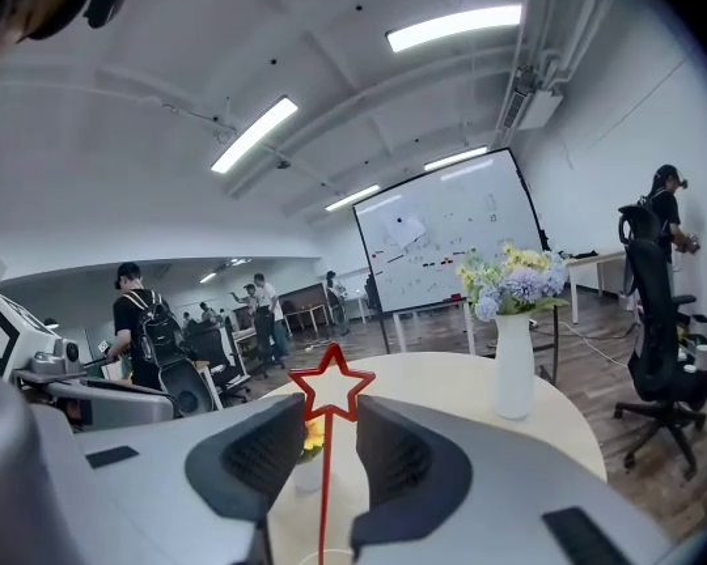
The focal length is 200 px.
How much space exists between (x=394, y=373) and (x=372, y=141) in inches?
147.64

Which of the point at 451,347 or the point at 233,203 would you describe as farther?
the point at 233,203

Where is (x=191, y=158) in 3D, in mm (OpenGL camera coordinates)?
(-2255, 1839, -2071)

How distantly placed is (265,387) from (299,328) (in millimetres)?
2502

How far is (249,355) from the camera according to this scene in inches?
118.60

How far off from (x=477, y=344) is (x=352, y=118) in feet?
10.797

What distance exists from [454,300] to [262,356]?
2.860m

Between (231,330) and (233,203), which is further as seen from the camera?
(233,203)

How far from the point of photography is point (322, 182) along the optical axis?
3.882 metres

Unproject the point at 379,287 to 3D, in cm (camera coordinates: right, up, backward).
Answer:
(19.2, -3.4, -147.9)

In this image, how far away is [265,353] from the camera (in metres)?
2.807

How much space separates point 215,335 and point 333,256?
330.6cm

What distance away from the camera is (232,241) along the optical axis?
3033 millimetres

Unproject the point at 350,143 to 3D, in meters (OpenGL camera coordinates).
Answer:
(-0.020, 2.387, -3.037)

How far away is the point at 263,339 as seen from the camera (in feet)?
9.278

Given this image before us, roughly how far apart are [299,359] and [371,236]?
271.4cm

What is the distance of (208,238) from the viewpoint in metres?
2.648

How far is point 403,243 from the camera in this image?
4.486 ft

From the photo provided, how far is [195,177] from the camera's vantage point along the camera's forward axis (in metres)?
2.423

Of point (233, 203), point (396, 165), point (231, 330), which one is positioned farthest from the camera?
point (396, 165)

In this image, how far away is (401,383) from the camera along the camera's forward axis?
598 mm

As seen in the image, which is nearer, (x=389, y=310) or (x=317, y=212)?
(x=389, y=310)

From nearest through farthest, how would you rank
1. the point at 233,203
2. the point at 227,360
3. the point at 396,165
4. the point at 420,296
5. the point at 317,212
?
the point at 420,296 < the point at 227,360 < the point at 233,203 < the point at 396,165 < the point at 317,212
